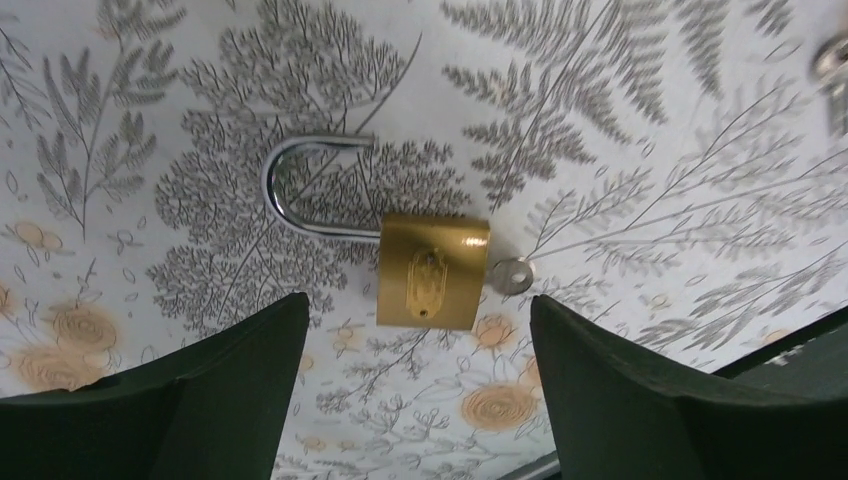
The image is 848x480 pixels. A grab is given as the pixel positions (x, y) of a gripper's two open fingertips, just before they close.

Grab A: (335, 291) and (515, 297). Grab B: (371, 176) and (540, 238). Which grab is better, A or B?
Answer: A

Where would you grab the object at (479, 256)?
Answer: [[352, 261], [507, 270]]

